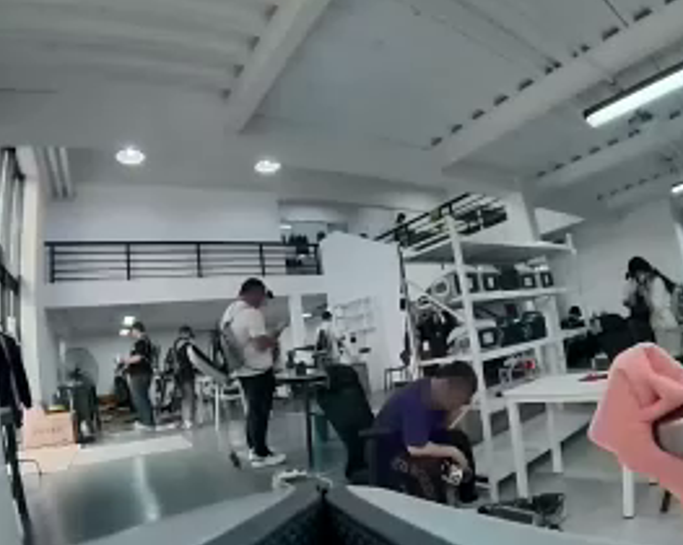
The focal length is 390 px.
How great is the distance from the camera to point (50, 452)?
12.014 ft

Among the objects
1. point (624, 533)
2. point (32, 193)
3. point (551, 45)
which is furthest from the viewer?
point (32, 193)

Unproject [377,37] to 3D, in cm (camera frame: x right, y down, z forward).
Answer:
(22.2, -135.5, 209.4)

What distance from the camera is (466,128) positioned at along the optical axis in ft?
10.582

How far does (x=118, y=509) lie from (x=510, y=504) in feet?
8.161

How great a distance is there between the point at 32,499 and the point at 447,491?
3.013 metres

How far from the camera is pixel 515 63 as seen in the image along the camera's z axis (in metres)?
2.426

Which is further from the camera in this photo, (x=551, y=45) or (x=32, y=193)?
(x=32, y=193)

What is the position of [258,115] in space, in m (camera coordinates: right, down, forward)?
(-0.567, -1.106, 2.611)

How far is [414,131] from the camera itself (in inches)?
126.98

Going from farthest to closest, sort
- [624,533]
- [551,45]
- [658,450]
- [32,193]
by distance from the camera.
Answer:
[32,193] > [551,45] > [624,533] > [658,450]

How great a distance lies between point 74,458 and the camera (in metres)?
3.448

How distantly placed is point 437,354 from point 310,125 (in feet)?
6.587

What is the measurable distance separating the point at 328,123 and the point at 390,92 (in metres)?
0.527

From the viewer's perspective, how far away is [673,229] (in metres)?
4.646

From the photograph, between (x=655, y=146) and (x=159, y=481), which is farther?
(x=655, y=146)

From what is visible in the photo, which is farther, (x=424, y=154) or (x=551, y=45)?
(x=424, y=154)

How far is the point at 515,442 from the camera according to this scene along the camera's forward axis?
233.5cm

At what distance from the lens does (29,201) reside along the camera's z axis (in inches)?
201.15

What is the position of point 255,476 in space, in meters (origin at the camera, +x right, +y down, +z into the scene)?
(-0.647, 1.572, 2.727)

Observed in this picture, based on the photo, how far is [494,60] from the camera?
238.5 centimetres

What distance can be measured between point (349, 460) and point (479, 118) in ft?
9.195

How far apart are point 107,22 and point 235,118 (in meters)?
0.951
